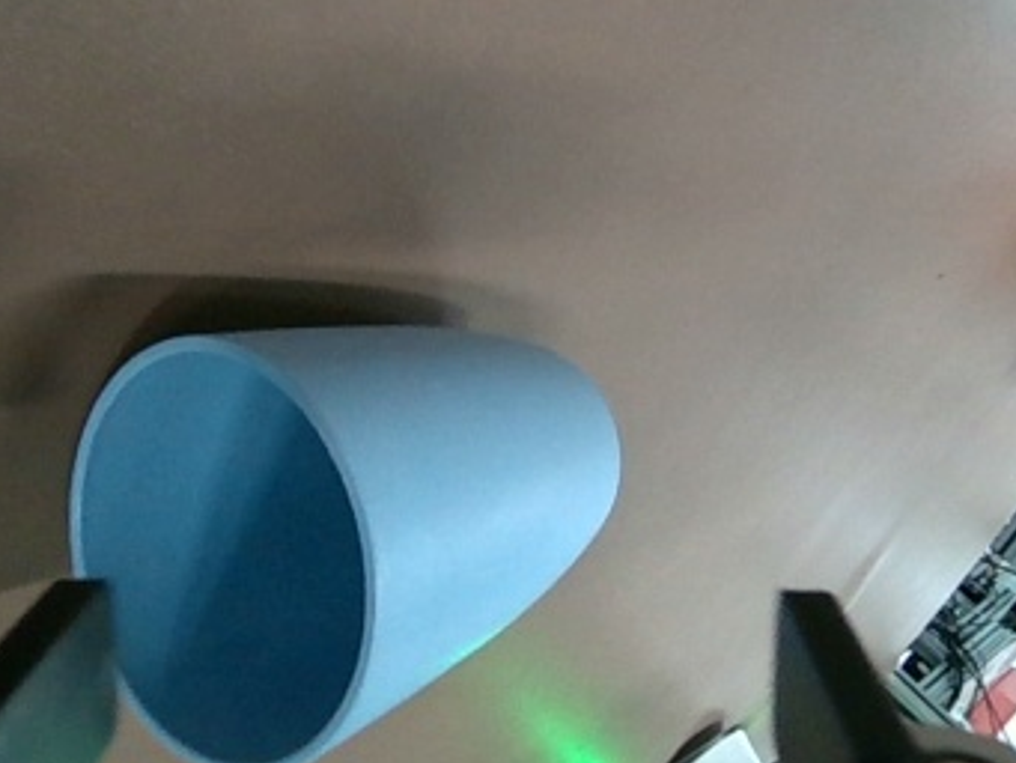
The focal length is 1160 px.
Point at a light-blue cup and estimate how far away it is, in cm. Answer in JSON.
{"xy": [320, 508], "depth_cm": 26.8}
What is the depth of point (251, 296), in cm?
23.3
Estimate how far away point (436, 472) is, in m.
0.206
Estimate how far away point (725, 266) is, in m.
0.382
